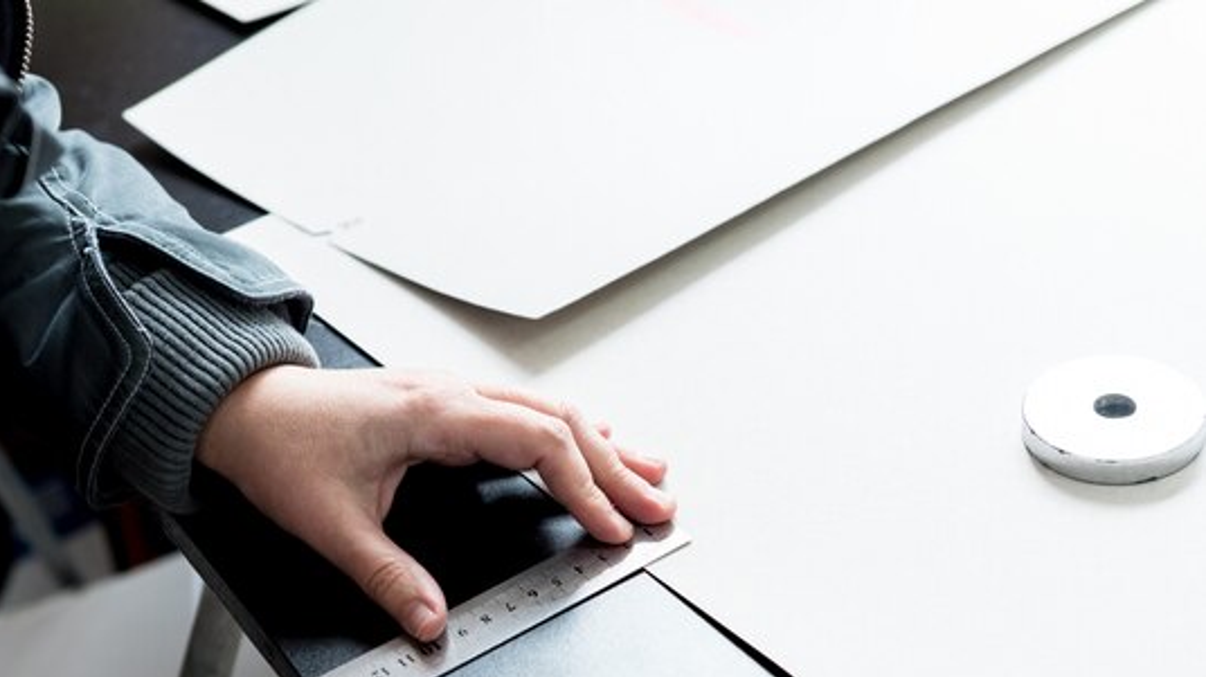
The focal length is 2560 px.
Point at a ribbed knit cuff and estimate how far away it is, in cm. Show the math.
Pixel: (190, 376)
Opposite edges: (140, 491), (223, 298)
Size in the image = √((223 - 140)² + (491 - 298)²) = 210 px
Real size ≈ 7.3 cm
Distance from the camera = focal length × real size / size in the image = 2560 × 7.3 / 210 = 89.0 cm
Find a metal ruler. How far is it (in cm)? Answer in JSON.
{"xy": [408, 664], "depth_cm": 82.4}
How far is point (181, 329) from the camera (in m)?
0.89
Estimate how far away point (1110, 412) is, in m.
0.86
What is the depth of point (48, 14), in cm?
122.8
